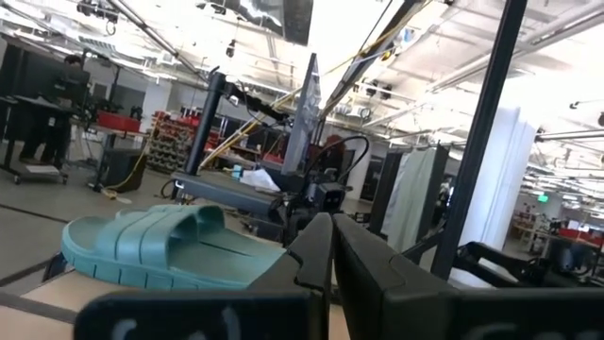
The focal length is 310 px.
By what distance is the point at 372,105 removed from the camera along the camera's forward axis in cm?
487.8

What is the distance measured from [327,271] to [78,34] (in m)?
6.339

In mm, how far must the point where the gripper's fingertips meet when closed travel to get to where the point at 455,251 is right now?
685

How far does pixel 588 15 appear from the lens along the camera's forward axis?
2.562 meters

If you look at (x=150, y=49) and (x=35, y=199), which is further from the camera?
(x=150, y=49)

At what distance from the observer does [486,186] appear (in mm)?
3465

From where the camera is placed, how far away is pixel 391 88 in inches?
186.93

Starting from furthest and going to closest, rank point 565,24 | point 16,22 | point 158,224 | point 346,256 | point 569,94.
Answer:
point 16,22, point 569,94, point 565,24, point 158,224, point 346,256

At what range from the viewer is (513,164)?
11.261ft

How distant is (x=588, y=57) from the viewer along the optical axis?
308.9cm

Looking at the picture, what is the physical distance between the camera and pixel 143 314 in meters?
0.035

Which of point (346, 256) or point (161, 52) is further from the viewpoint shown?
point (161, 52)

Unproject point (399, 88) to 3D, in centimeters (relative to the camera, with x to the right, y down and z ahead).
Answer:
(147.0, -130.8, 471.7)

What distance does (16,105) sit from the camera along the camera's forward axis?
10.807ft

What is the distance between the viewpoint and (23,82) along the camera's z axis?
3378 mm

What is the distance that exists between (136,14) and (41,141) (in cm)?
231.8

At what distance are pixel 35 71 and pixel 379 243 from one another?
476.5 cm

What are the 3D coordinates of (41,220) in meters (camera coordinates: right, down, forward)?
(-2.331, 0.422, 2.679)

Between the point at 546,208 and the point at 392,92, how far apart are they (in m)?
2.951

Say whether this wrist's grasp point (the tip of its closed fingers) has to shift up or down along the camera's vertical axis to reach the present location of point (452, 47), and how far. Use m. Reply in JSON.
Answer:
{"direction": "up", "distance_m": 1.501}

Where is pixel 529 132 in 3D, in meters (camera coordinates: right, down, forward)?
(2.580, -0.460, 3.463)

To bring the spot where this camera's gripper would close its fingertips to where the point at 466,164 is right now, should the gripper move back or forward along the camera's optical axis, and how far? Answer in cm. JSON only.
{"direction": "forward", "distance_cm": 55.4}

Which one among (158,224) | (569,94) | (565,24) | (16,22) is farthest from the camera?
(16,22)

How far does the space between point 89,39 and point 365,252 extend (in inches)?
246.95

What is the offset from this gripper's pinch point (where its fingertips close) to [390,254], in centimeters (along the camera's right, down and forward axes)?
(1.0, 0.1, -3.6)

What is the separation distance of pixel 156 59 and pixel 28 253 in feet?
12.223

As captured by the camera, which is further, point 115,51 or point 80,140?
point 115,51
